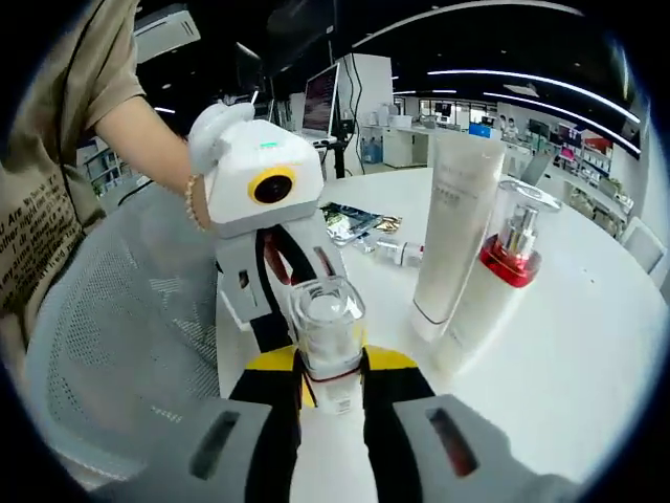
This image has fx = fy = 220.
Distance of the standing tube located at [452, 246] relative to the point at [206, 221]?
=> It's about 200 mm.
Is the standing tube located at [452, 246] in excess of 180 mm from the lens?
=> no
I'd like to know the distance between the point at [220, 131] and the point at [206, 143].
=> Roughly 10 mm in a straight line.
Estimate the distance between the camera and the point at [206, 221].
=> Roughly 172 mm.
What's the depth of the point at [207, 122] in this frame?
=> Roughly 98 mm from the viewpoint.
